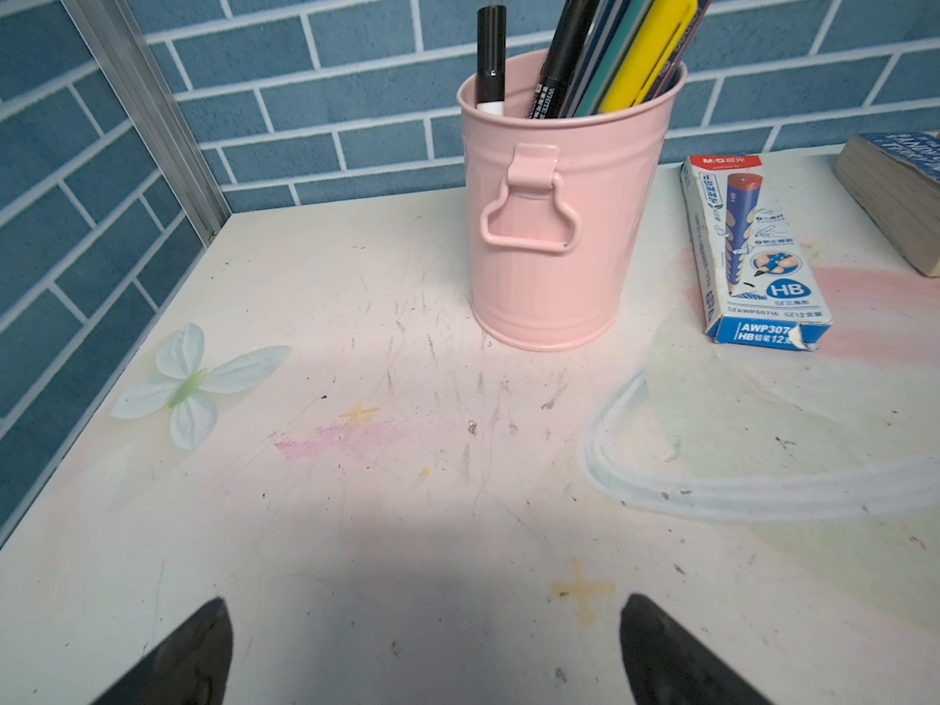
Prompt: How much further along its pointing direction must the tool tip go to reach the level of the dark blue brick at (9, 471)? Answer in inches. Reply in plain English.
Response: The axial distance from the jaws to the dark blue brick at (9, 471) is 6.1 in.

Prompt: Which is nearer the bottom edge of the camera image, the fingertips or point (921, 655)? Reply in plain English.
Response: Point (921, 655) is nearer the bottom of the camera image than the fingertips.

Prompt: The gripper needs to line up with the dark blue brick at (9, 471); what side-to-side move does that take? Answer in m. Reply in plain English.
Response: Lining my fingers up with the dark blue brick at (9, 471) takes a sideways move of 0.289 m to the left.

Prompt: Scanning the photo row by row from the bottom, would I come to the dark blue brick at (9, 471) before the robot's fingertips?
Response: No.

